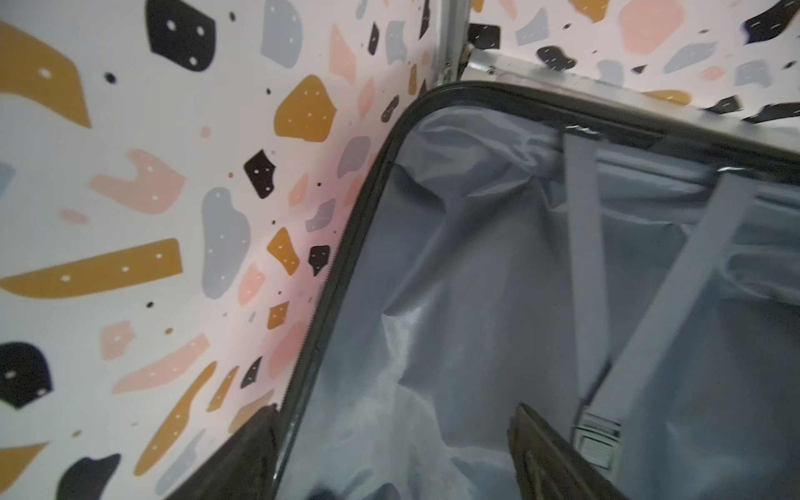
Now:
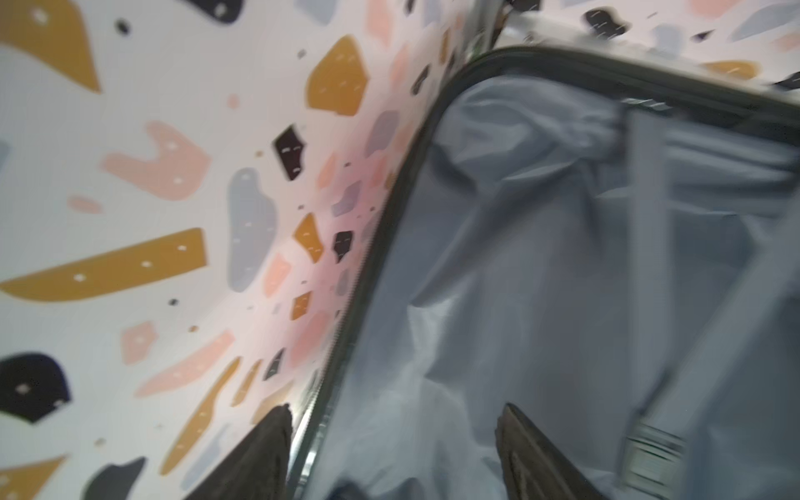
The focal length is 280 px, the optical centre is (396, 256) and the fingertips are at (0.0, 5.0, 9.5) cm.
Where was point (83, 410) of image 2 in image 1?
[64, 400]
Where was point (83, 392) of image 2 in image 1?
[64, 383]
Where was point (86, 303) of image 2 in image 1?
[70, 301]
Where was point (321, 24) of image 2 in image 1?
[285, 67]
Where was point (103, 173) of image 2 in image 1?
[88, 191]
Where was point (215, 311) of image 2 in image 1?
[190, 315]
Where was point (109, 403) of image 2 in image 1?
[88, 396]
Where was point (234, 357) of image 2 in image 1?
[209, 361]
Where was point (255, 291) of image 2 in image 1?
[229, 298]
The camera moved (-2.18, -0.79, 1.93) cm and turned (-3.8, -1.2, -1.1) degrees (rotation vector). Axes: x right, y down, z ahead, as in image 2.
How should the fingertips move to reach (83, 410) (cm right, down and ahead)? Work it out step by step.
Match in image 1: (64, 400)
Lens distortion: small
With the camera's turn undone = (64, 400) rotated by (3.8, 1.2, 1.1) degrees = (85, 368)
Shift in y = 368 − 410 = -42 px
Pixels from centre = 368 − 256 = 112 px
Depth = (focal length × move down − pixels from centre × move ahead) ÷ shift = (280 × (-0.79) − 112 × 1.93) ÷ (-42) = (-221.2 − 216.16) ÷ (-42) = -437.36 ÷ (-42) = 10.4 cm
Right of the camera ≈ -11.6 cm
Down from the camera ≈ 5.4 cm
Offset = (right, down, depth) − fingertips = (-11.6, 5.4, 10.4) − (0.0, 5.0, 9.5) = (-11.6, 0.4, 0.9) cm
Between the fingers? no
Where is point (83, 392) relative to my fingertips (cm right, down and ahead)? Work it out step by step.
Match in image 1: (64, 383)
Lens distortion: small
With the camera's turn undone = (64, 383) rotated by (3.8, 1.2, 1.1) degrees = (84, 353)
Shift in y = 353 − 392 = -39 px
Pixels from centre = 353 − 256 = 97 px
Depth = (focal length × move down − pixels from centre × move ahead) ÷ shift = (280 × (-0.79) − 97 × 1.93) ÷ (-39) = (-221.2 − 187.21) ÷ (-39) = -408.41 ÷ (-39) = 10.5 cm
Right of the camera ≈ -11.8 cm
Down from the camera ≈ 4.8 cm
Offset = (right, down, depth) − fingertips = (-11.8, 4.8, 10.5) − (0.0, 5.0, 9.5) = (-11.8, -0.2, 1.0) cm
Between the fingers? no
